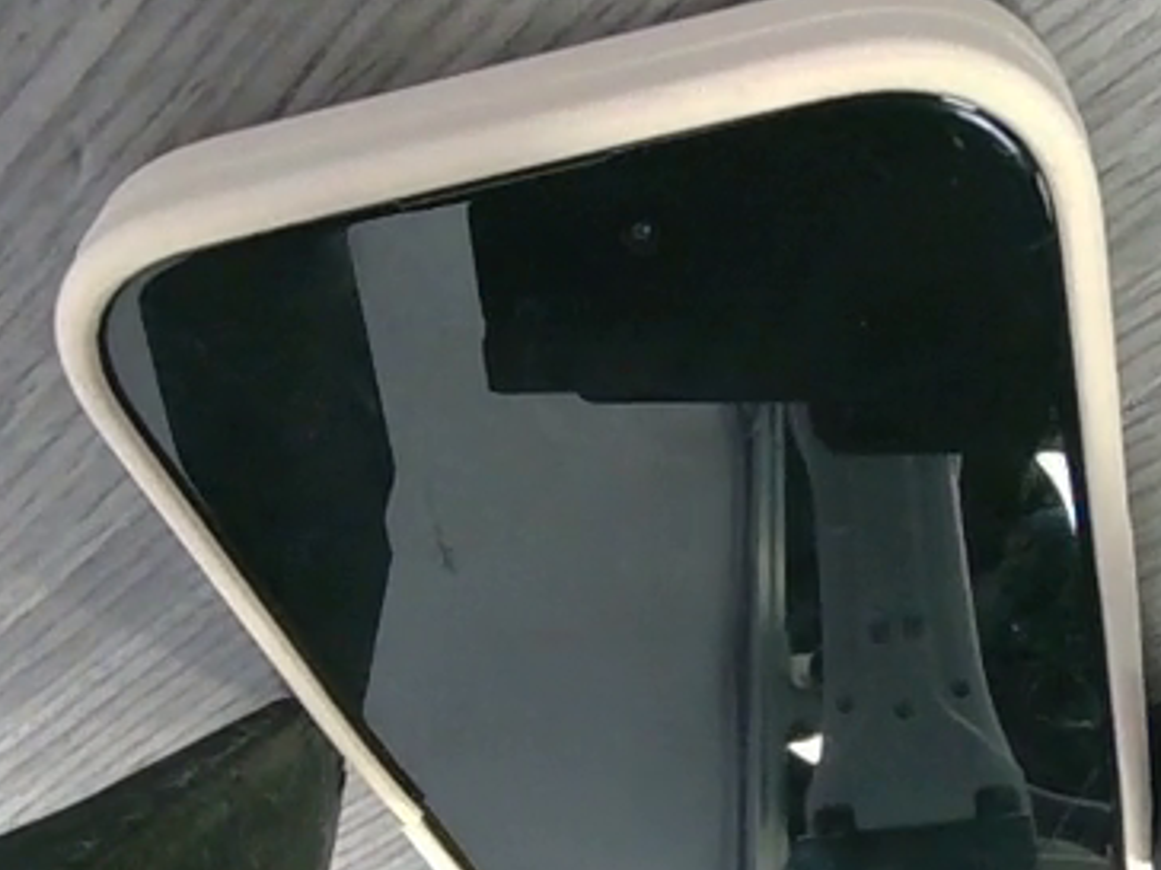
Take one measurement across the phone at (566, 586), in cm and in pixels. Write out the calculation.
Actual size ≈ 7.7 cm
Endpoints: (251, 632), (1126, 507)
Apparent size = √((1126 − 251)² + (632 − 507)²) = 884 px
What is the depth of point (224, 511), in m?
0.113
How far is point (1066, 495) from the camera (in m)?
0.111
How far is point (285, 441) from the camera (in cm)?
10.8
